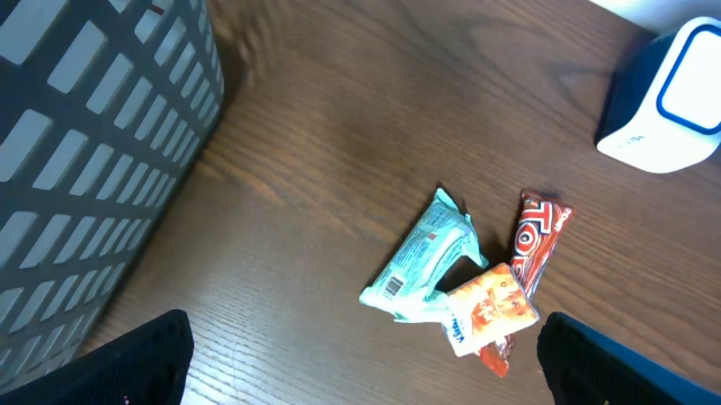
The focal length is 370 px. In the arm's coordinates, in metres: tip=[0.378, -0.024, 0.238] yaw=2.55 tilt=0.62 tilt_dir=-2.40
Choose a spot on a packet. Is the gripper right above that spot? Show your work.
Packet: pixel (442, 240)
Spot straight below the gripper: (316, 277)
Gap right in the image ≈ 0.105 m
Gap up in the image ≈ 0.034 m
Image right, in the arm's axes = (cos(yaw), sin(yaw)) = (cos(2.55), sin(2.55)) = (-0.830, 0.558)
Image up, in the arm's axes = (-sin(yaw), cos(yaw)) = (-0.558, -0.830)
Move = gap right * image right + gap up * image up = 0.105 * (-0.830, 0.558) + 0.034 * (-0.558, -0.830) = (-0.106, 0.030) m
Goal = tip + move = (0.378, -0.024) + (-0.106, 0.030) = (0.272, 0.006) m
Length of the move = sqrt((-0.106)^2 + 0.030^2) = 0.110 m
Lined up (within 0.02 m)? 0.110 >= 0.02, so no
